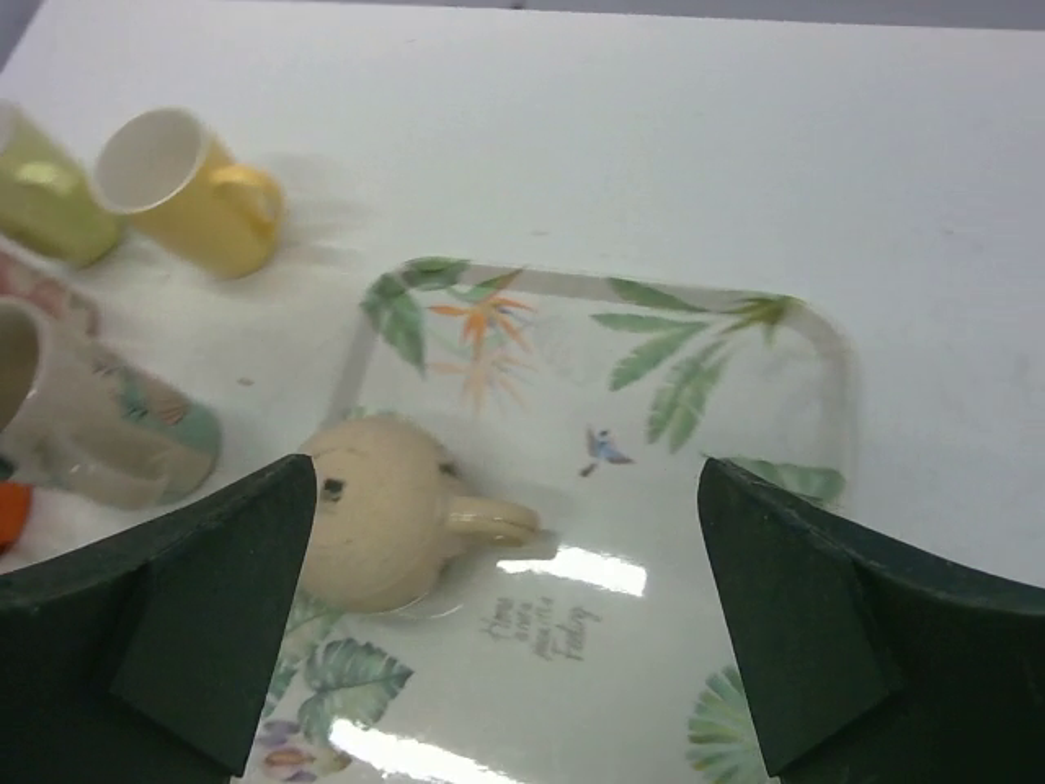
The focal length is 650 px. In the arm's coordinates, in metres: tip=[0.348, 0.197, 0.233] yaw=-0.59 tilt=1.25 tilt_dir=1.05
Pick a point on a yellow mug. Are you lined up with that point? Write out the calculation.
Yellow mug: pixel (165, 172)
Going straight down, the gripper lands at: (592, 571)
Offset right in the picture ~ -0.273 m
Offset up in the picture ~ 0.257 m
Picture right, in the arm's axes = (cos(yaw), sin(yaw)) = (cos(-0.59), sin(-0.59)) = (0.831, -0.556)
Picture up, in the arm's axes = (-sin(yaw), cos(yaw)) = (0.556, 0.831)
Move = offset right * picture right + offset up * picture up = -0.273 * (0.831, -0.556) + 0.257 * (0.556, 0.831) = (-0.084, 0.365) m
New position = tip + move = (0.348, 0.197) + (-0.084, 0.365) = (0.264, 0.562) m
Length of the move = sqrt((-0.084)**2 + 0.365**2) = 0.375 m
Lined up (within 0.02 m)? 0.375 >= 0.02, so no
